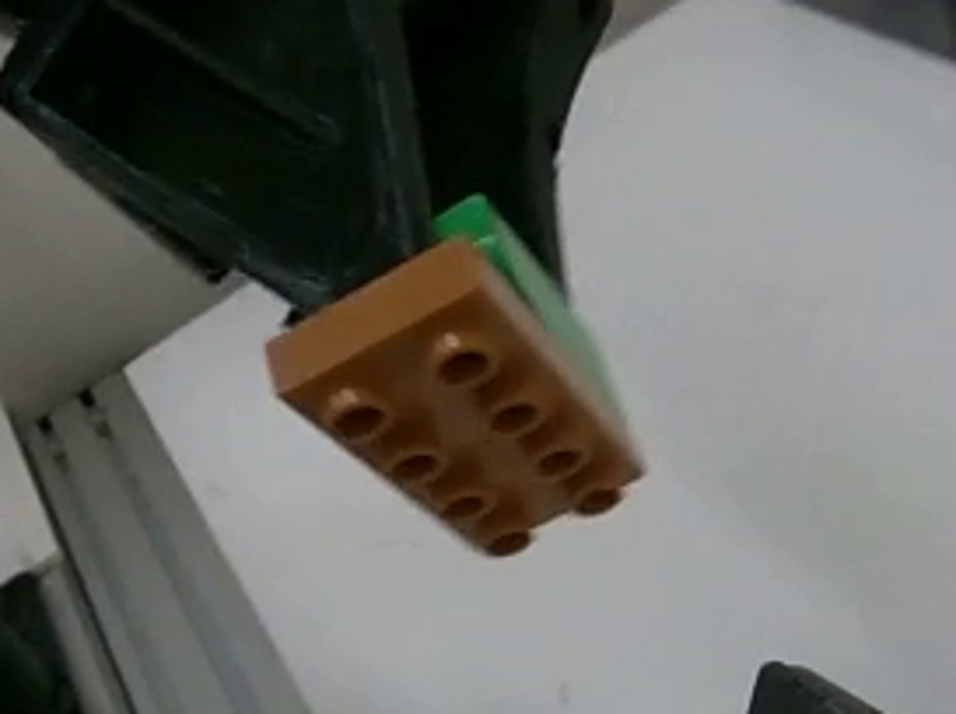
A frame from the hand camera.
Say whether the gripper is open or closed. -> The gripper looks closed on the toy bricks it is holding.
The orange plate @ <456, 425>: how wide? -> 0.031 meters.
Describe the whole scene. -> Dark gripper fingers hold an orange-brown toy brick with a green piece behind it. Behind them is a plain, pale surface, with a grey metal rail on the left. Another dark object pokes in at the bottom right.
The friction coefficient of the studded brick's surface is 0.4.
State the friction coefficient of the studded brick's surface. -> It is 0.4.
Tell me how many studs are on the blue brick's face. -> There is no blue brick in view, but the orange-brown one shows eight studs.
